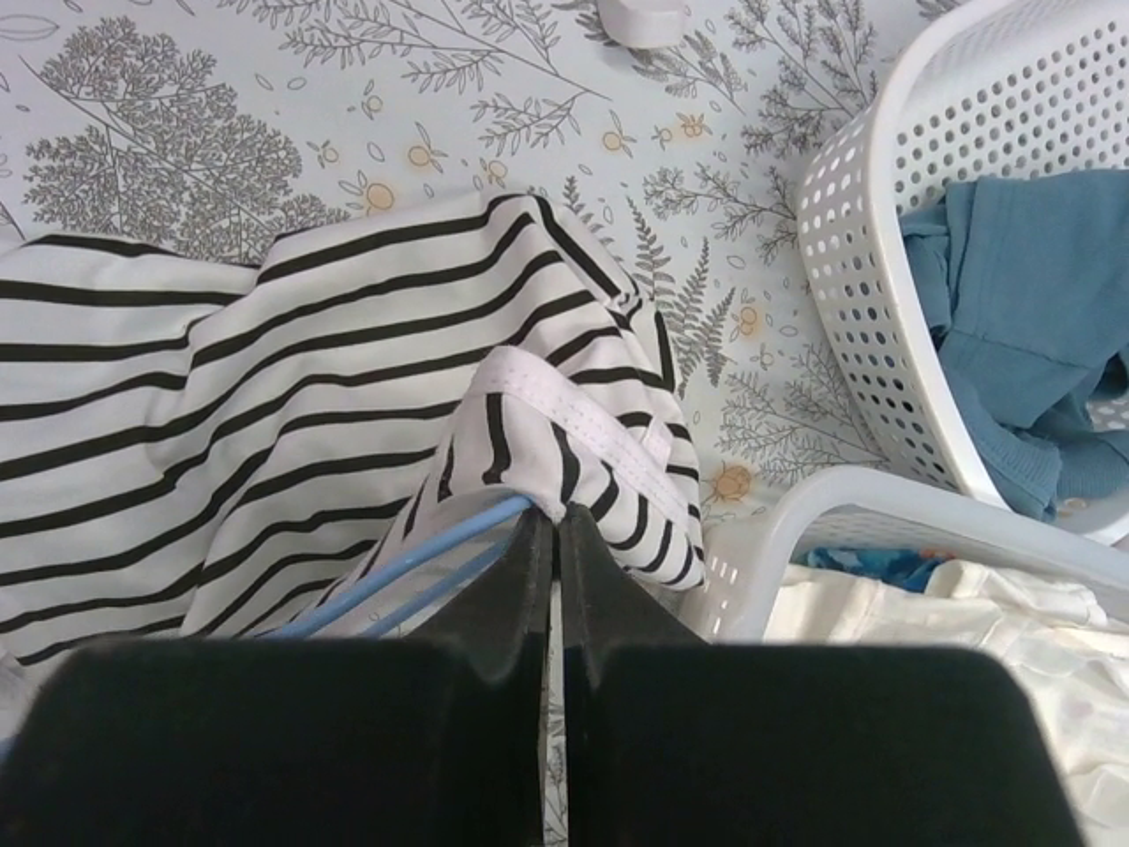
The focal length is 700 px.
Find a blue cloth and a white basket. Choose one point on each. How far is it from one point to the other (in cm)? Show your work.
Blue cloth: pixel (904, 569), depth ≈ 32.1 cm
White basket: pixel (1009, 89), depth ≈ 37.8 cm
Difference across the image ≈ 26.7 cm
Depth difference = 37.8 - 32.1 = 5.7 cm
Total distance = √(difference across the image² + depth difference²) = √(26.7² + 5.7²) = 27.3 cm
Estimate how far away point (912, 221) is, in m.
0.348
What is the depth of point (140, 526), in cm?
21.9
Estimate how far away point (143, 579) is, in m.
0.225
